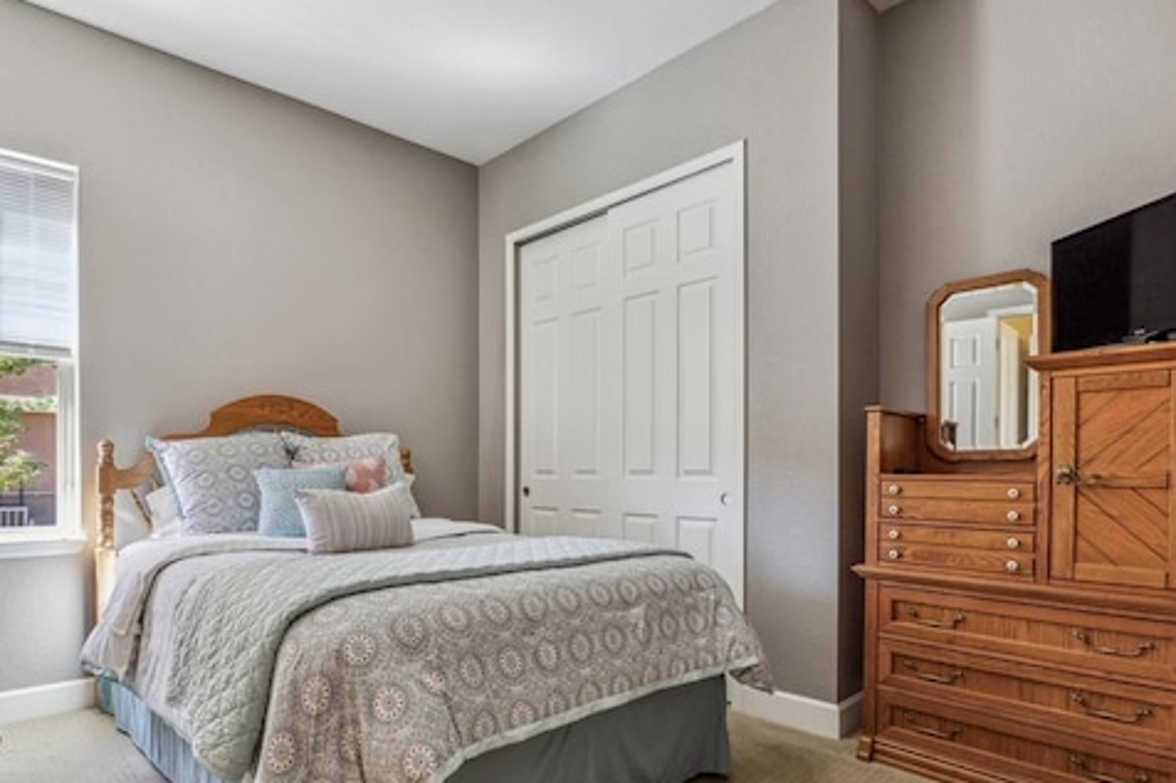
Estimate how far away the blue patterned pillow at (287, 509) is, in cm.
291.3
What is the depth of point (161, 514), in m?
3.174
